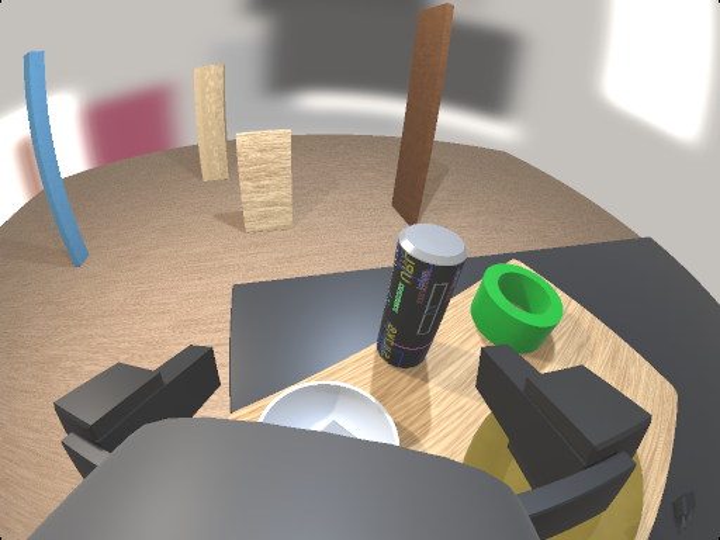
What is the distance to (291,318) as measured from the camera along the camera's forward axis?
300 mm

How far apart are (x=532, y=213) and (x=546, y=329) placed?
8.524 ft

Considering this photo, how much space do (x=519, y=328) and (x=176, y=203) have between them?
2321 millimetres

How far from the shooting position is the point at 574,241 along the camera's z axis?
196.8 centimetres

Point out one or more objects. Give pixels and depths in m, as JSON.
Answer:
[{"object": "can", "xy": [419, 291], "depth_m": 0.196}]

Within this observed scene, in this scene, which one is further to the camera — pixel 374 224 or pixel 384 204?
pixel 384 204

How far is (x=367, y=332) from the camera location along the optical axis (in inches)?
11.63

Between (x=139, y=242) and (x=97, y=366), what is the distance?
936mm

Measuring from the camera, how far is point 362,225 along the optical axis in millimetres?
1713

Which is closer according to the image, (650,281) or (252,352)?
(252,352)

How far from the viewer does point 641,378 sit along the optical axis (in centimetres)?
23.4

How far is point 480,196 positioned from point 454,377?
2549 millimetres

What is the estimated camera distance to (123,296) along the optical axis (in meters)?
1.024

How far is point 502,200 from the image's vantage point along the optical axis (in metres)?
2.443

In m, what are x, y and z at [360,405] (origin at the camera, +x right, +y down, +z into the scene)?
(0.001, 0.111, 0.210)

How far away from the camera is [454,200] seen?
2240 millimetres

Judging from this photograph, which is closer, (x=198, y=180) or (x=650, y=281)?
(x=650, y=281)

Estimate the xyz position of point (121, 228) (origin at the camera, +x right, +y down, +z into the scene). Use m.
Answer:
(-1.735, -0.302, 1.494)
